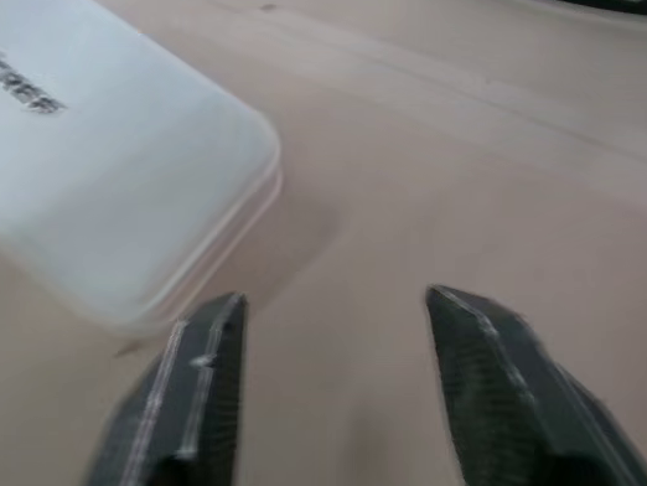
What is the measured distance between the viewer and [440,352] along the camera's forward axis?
9.9 cm

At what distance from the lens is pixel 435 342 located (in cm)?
10.2

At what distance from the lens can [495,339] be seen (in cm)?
7.5

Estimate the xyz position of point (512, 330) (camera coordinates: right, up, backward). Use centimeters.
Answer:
(2.9, -1.4, -7.7)

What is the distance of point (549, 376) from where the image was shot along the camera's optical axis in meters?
0.068

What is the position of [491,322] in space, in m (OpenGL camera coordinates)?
(0.027, -0.013, -0.079)

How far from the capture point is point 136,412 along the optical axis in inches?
2.39

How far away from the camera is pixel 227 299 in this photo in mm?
87

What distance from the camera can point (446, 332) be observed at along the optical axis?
9.3 centimetres

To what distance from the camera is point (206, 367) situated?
2.67 inches

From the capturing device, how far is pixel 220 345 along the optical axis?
0.074m

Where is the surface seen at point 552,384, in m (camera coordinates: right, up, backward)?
(0.031, -0.019, -0.067)
